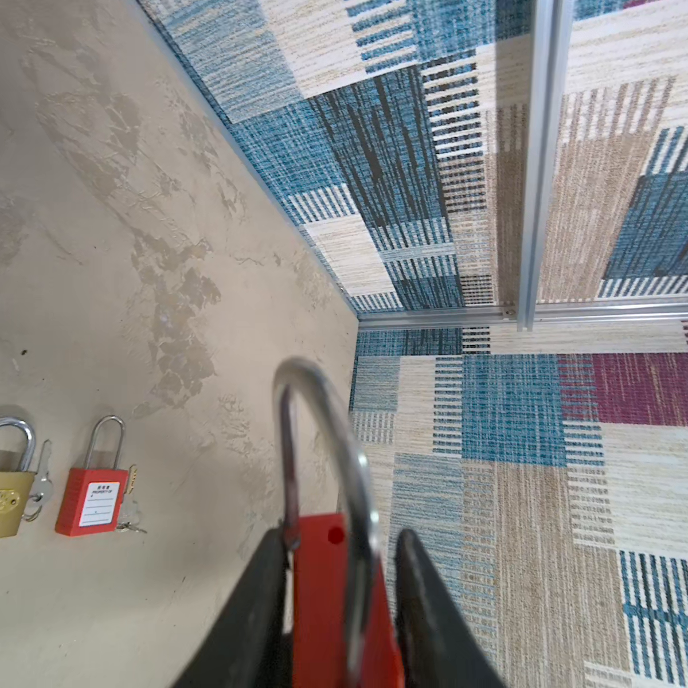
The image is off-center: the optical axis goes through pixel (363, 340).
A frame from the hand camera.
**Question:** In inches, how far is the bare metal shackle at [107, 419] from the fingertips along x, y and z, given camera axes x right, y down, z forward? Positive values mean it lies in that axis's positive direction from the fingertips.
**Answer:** (-8.0, 0.8, 9.5)

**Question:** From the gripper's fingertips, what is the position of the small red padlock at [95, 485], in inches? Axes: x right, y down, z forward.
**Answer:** (-7.8, 2.5, 8.5)

